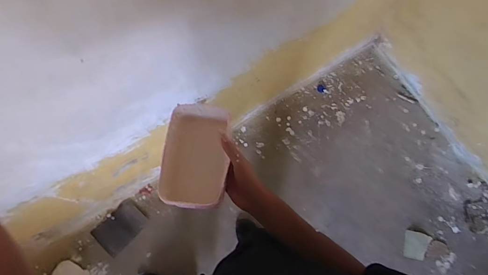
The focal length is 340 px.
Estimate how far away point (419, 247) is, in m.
1.534
